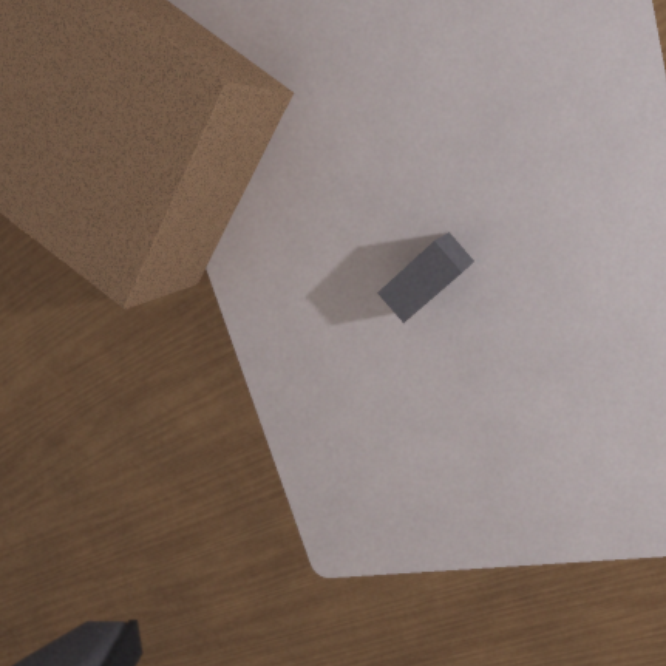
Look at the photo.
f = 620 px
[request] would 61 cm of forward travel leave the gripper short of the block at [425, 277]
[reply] No
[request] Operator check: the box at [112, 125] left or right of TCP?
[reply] left
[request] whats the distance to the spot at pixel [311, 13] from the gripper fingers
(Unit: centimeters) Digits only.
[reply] 36.1
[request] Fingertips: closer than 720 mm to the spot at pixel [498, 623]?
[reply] Yes
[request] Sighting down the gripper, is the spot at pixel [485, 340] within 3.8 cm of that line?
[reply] No
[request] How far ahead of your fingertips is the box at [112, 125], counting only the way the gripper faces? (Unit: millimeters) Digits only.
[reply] 275
